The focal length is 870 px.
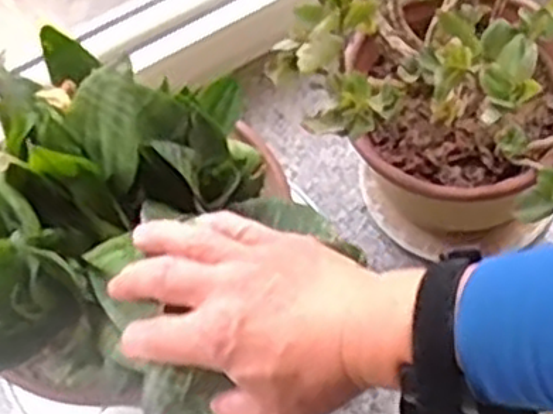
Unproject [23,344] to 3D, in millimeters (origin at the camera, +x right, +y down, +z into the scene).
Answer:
(-135, 75, 516)

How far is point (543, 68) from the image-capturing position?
0.668 meters

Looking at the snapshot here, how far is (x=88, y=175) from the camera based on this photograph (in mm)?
531

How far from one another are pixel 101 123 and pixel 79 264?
0.266 feet

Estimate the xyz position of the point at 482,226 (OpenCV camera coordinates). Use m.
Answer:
(0.169, 0.016, 0.702)

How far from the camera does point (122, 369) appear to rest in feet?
1.666

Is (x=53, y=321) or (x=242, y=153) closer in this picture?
(x=53, y=321)

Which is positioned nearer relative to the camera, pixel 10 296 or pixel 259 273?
pixel 259 273

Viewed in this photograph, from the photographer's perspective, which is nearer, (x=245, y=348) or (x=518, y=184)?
(x=245, y=348)

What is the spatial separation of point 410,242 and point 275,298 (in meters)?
0.322

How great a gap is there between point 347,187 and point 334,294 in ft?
1.178

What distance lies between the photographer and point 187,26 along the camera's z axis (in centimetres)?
80.2

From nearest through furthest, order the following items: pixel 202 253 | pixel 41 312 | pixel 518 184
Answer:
pixel 202 253 → pixel 41 312 → pixel 518 184

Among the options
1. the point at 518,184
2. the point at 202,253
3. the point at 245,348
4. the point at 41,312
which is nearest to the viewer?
the point at 245,348

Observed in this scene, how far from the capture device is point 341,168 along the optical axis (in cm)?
78.4

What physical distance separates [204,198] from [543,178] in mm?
220

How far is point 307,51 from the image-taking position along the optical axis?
0.500 meters

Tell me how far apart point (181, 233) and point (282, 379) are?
0.107m

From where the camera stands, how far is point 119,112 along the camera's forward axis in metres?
0.510

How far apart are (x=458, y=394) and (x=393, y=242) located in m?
0.358

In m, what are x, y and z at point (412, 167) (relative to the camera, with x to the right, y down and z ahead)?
(0.099, -0.029, 0.631)

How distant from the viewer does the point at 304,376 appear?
414mm

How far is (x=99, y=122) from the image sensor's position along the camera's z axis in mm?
525
